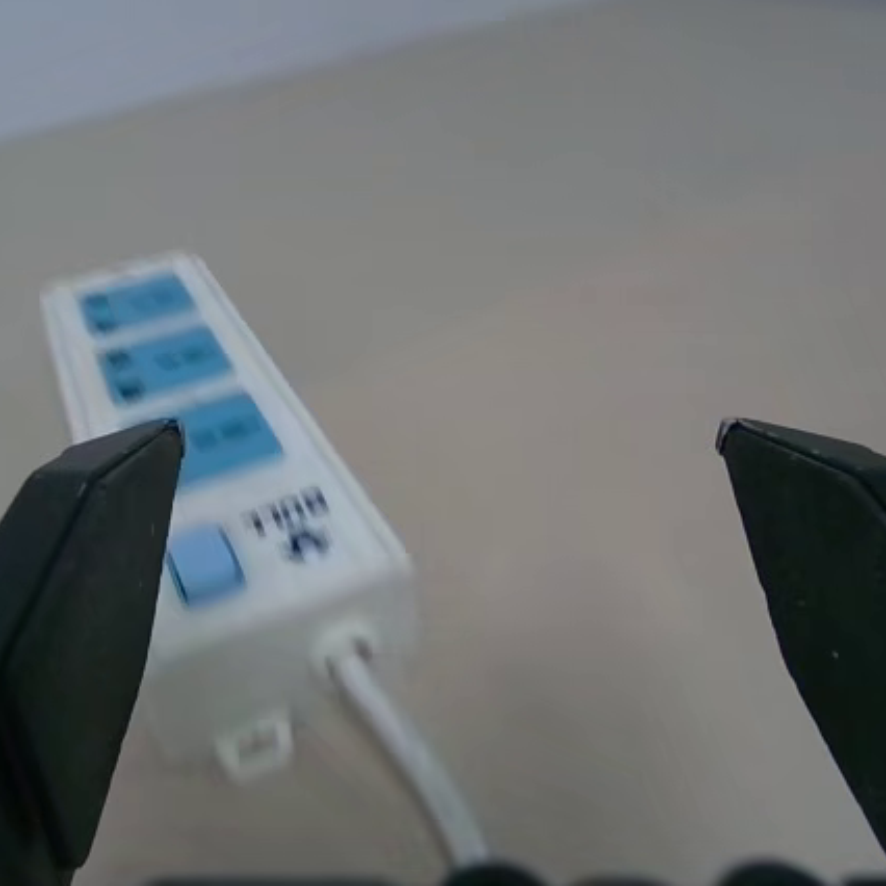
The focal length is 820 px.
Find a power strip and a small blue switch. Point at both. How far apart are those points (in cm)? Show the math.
Power strip: at (281, 562), depth ≈ 16.1 cm
Small blue switch: at (202, 564), depth ≈ 15.8 cm
Offset across the image ≈ 1.5 cm
Depth offset = 16.1 - 15.8 = 0.3 cm
Distance = √(offset across the image² + depth offset²) = √(1.5² + 0.3²) = 1.5 cm
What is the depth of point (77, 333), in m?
0.24
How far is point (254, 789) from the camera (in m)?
0.17
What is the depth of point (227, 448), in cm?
19.2
